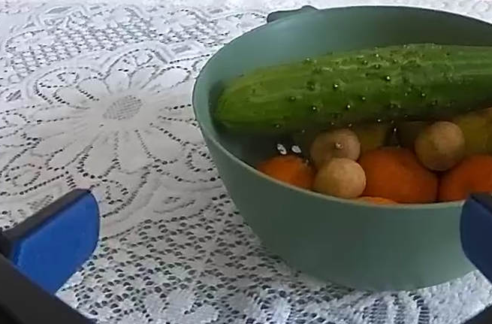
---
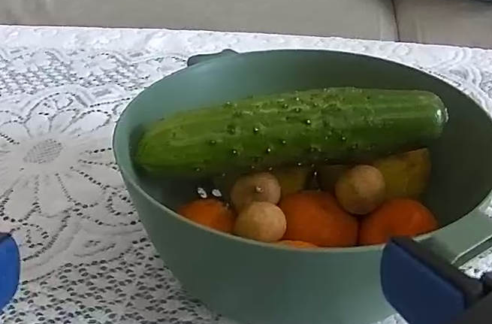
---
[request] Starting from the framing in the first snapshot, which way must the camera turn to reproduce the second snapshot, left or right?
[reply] right
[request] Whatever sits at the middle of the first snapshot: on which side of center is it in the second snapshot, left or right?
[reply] left
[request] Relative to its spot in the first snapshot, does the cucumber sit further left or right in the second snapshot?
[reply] left
